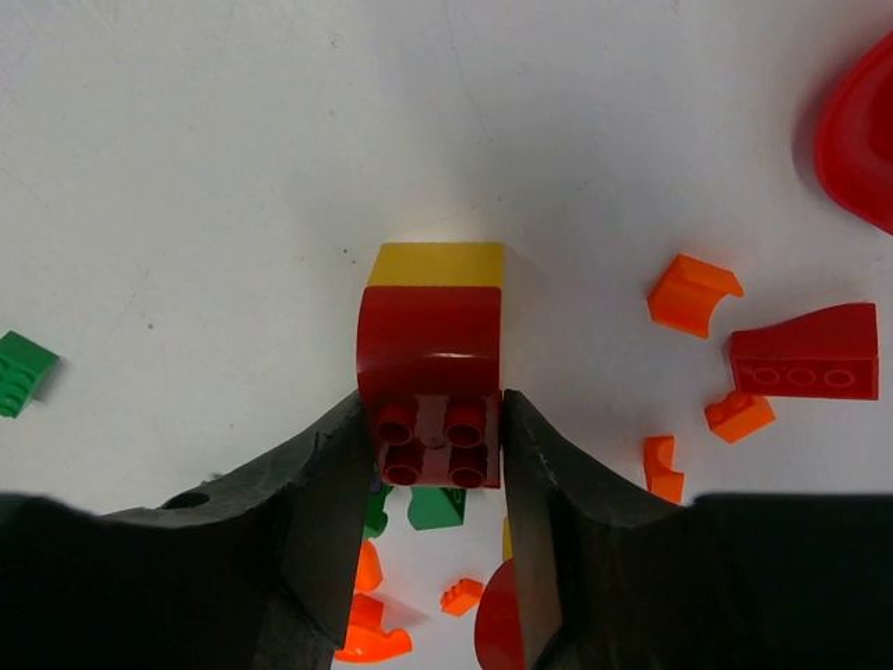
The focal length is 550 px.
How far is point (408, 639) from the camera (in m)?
0.271
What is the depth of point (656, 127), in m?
0.116
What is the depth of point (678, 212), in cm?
12.8
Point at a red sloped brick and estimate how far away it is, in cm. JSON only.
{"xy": [805, 355], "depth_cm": 13.6}
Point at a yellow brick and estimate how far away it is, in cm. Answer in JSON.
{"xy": [437, 264], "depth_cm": 13.3}
